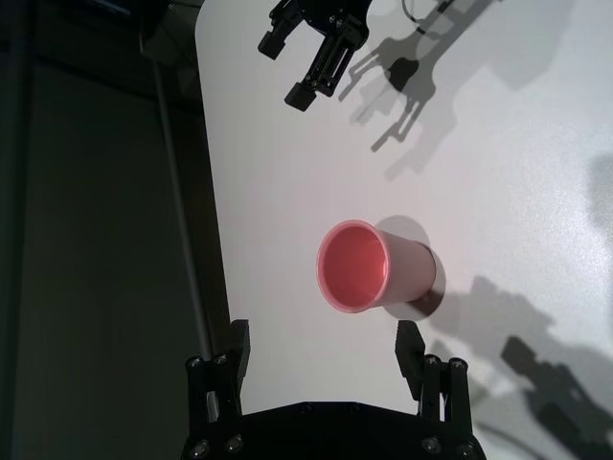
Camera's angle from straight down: 46°
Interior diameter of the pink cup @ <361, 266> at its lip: 62 millimetres
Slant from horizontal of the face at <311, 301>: 0°
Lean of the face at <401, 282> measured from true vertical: 7°
